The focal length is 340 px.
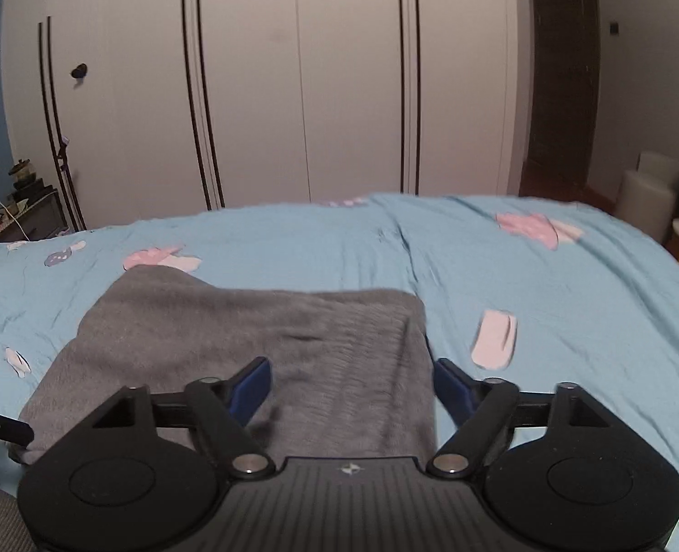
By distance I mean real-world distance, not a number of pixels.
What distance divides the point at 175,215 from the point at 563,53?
9.389 ft

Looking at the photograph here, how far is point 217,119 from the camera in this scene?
116.4 cm

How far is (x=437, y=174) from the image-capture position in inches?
50.23

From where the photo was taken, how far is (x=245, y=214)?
0.566 metres

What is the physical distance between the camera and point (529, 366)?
0.756ft

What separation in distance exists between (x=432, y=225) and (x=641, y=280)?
1.024 feet

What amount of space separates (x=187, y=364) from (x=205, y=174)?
123.9 cm

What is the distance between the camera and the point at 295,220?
0.522 meters

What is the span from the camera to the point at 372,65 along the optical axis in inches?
41.73

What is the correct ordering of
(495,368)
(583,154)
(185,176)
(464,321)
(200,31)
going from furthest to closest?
(583,154)
(185,176)
(200,31)
(464,321)
(495,368)

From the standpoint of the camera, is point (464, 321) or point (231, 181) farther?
point (231, 181)

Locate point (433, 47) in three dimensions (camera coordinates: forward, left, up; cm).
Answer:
(100.8, -33.9, 84.8)

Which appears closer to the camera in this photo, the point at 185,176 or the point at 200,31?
the point at 200,31

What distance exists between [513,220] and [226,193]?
1163 millimetres

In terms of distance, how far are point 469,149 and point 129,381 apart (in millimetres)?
1346

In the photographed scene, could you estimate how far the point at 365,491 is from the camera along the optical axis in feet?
0.161

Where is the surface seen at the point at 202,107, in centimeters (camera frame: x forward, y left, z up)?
(113.3, 53.9, 66.1)

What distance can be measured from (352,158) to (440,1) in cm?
73.6

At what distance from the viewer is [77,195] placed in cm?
127.6

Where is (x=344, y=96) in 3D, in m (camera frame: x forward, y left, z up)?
(1.125, -0.016, 0.662)

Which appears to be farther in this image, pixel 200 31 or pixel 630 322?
pixel 200 31

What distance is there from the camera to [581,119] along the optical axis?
1812 millimetres

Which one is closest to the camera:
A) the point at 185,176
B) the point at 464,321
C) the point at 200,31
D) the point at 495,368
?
the point at 495,368
